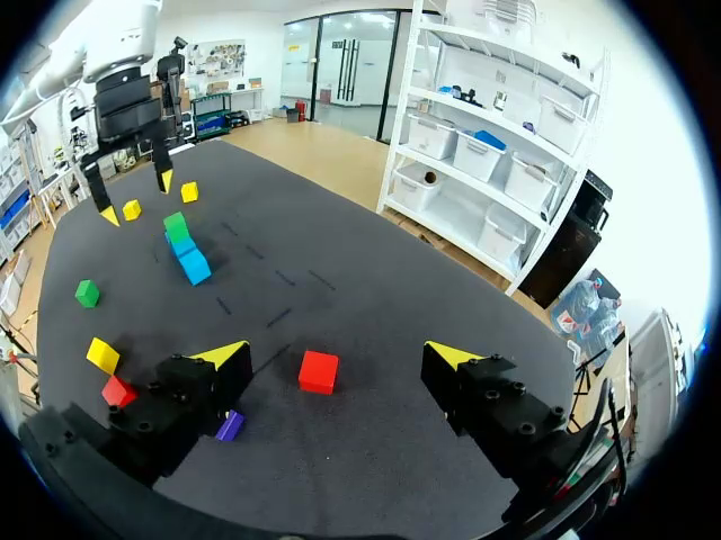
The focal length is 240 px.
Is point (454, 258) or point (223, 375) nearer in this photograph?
point (223, 375)

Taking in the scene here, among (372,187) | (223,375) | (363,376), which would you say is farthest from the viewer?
(372,187)

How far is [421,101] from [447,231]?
0.979 metres

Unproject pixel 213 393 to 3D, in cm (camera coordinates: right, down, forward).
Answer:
(-4.5, 4.5, 6.4)

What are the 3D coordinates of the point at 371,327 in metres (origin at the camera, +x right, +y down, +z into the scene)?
(0.029, 0.074, 0.259)

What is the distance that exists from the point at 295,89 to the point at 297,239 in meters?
4.059

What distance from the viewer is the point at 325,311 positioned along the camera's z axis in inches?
10.55

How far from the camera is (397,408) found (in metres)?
0.194

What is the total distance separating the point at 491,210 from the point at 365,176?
1.249 m

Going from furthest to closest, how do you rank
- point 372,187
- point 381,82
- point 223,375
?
point 381,82 → point 372,187 → point 223,375

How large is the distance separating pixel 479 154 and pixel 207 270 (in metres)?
1.306

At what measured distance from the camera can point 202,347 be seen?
21.2cm

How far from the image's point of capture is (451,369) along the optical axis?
0.256 ft

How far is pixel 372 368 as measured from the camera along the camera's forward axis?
0.736 ft

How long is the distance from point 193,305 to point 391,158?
1.462 meters

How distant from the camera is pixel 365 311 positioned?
0.898 ft

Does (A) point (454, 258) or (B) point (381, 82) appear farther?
(B) point (381, 82)

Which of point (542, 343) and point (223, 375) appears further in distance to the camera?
point (542, 343)

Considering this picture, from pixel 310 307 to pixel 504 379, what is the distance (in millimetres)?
230

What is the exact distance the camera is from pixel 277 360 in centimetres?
21.8

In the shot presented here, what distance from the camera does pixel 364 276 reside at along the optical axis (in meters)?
0.313

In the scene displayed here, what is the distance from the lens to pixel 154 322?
21.6 centimetres

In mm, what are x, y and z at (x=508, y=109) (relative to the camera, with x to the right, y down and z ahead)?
(1056, -990, 1028)
